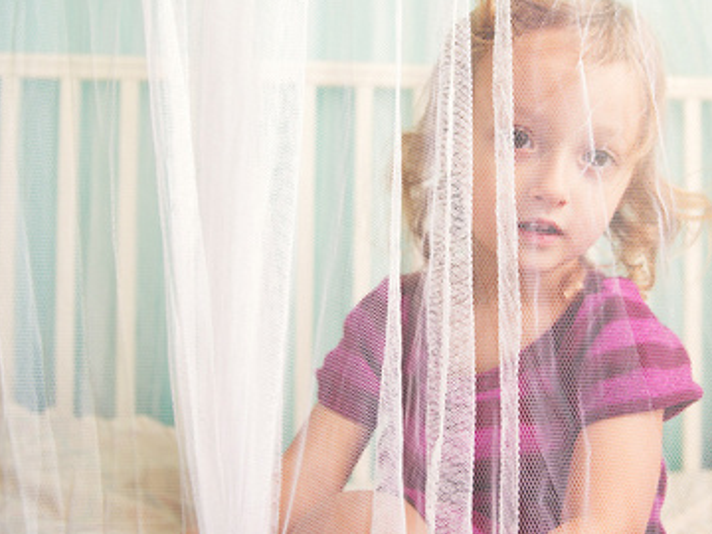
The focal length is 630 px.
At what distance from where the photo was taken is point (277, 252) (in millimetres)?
493

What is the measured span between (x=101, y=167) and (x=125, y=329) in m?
0.14

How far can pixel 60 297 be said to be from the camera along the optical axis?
22.4 inches

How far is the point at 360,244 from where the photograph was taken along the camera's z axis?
0.52 m

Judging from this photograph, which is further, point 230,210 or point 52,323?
point 52,323

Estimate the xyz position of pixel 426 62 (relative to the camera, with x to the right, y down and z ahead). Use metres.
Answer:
(0.06, -0.17, 0.51)

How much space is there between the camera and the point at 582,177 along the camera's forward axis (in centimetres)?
49

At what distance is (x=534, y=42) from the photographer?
50 centimetres

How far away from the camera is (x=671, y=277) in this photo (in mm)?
519

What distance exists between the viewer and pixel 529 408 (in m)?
0.50

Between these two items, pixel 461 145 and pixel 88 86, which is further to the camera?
pixel 88 86

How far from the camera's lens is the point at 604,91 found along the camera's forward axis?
49cm

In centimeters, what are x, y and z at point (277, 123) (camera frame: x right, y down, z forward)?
(-6, -11, 49)

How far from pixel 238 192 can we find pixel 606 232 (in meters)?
0.29

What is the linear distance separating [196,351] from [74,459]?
0.51 ft

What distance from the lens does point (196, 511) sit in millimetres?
494

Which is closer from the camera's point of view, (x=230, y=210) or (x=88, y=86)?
(x=230, y=210)

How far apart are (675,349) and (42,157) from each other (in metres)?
0.55

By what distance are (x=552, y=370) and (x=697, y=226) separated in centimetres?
18

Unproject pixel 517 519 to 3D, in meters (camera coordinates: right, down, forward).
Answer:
(0.13, 0.19, 0.48)

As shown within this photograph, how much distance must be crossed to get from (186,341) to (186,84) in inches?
7.7
